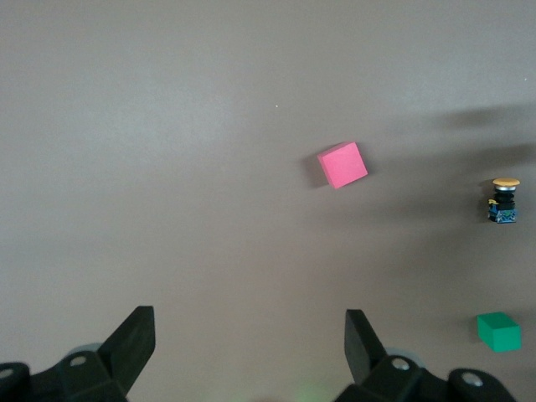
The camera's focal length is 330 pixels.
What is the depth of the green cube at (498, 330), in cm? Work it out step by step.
Physical size ≈ 7.2 cm
Endpoints: (498, 312), (500, 350)
Size in the image = √((500 - 498)² + (350 - 312)²) = 38 px
Distance = focal length · physical size / size in the image = 330 · 7.2 / 38 = 62.5 cm
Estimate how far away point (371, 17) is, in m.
0.54
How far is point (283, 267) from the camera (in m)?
0.64
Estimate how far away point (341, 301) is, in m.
0.65
